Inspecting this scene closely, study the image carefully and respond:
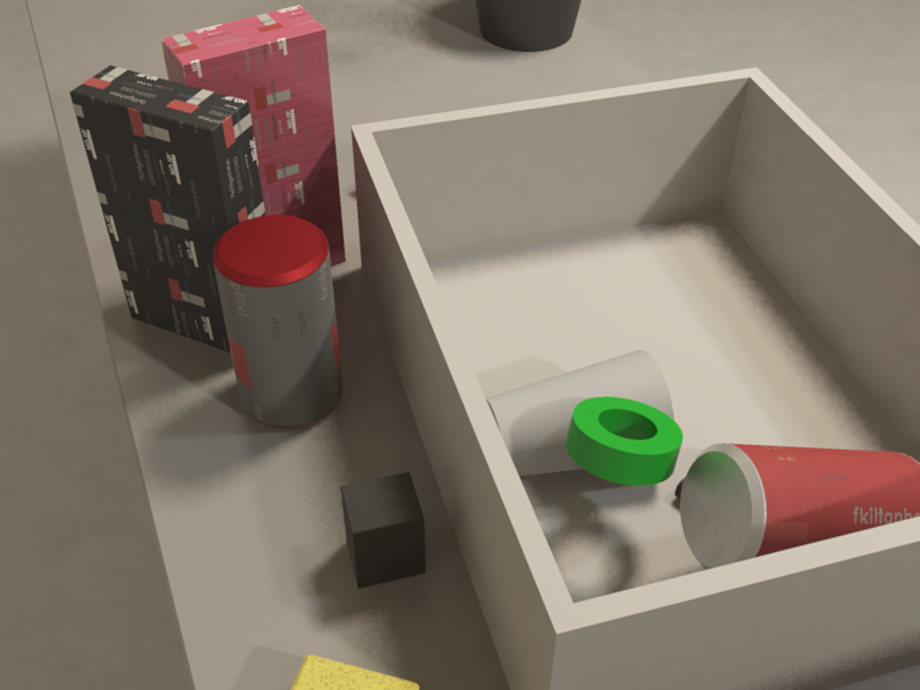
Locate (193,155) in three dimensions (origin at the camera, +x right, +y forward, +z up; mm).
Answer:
(-153, 602, 109)

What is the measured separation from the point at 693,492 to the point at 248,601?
0.800 ft

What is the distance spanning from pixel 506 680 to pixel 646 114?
412mm

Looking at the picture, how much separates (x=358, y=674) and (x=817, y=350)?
389mm

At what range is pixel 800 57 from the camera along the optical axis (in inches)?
93.33

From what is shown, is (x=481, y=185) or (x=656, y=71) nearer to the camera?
(x=481, y=185)

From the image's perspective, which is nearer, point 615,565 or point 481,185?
point 615,565

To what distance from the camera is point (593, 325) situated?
2.387 feet

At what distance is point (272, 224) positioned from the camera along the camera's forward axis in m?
0.612

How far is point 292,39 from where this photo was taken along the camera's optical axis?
2.131 feet

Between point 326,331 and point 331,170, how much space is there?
0.501ft

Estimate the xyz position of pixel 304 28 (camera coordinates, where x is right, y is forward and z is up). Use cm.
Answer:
(-9.8, 65.7, 19.9)

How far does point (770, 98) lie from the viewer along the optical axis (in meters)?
0.729

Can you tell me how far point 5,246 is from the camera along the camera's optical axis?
1.838 metres

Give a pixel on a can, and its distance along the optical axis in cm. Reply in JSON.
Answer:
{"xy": [790, 498], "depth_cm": 50.2}

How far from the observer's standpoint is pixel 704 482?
53.1cm

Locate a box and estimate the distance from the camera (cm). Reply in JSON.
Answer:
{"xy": [169, 190], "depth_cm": 63.1}

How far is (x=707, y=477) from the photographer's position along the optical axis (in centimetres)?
53.0

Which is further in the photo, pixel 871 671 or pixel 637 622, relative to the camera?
pixel 871 671
